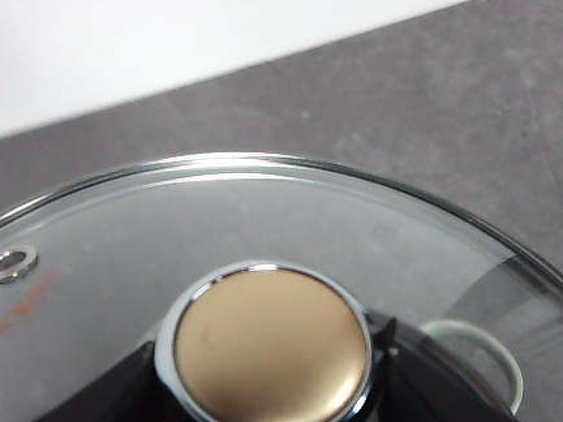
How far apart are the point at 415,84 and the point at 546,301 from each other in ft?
2.011

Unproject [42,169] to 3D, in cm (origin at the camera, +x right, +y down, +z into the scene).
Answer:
(-25.9, -4.4, 64.1)

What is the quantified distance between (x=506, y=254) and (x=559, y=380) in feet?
0.148

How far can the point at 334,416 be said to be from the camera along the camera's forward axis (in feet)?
0.318

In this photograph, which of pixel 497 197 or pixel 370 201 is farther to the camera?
pixel 497 197

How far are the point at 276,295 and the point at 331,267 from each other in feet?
0.268

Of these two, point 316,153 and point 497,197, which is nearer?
point 497,197

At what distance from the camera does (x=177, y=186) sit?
216mm

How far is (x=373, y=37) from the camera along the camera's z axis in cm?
84.5

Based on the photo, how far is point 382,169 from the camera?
645mm

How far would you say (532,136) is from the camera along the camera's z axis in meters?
0.689

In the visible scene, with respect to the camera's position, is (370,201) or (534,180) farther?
(534,180)

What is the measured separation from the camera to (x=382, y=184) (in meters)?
0.222

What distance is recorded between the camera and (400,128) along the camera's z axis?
69.6cm

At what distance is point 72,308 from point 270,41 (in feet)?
2.160

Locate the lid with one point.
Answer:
[235, 209]

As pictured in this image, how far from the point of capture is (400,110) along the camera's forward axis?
722mm

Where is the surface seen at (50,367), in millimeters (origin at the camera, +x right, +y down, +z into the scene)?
(-64, 44, 162)
